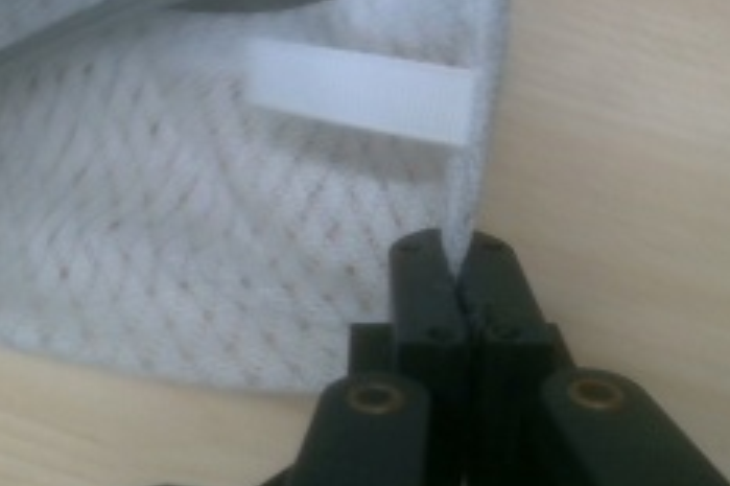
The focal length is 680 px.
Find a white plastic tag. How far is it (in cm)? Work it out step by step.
Location: (374, 92)
Edges: (353, 126), (365, 55)
Apparent size = sqrt((365 - 353)^2 + (126 - 55)^2) = 72 px
Actual size ≈ 1.4 cm
Depth = focal length * actual size / apparent size = 680 * 1.4 / 72 = 13.2 cm
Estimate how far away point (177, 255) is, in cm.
13.5
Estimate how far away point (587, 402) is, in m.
0.07
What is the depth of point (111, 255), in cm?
13.8
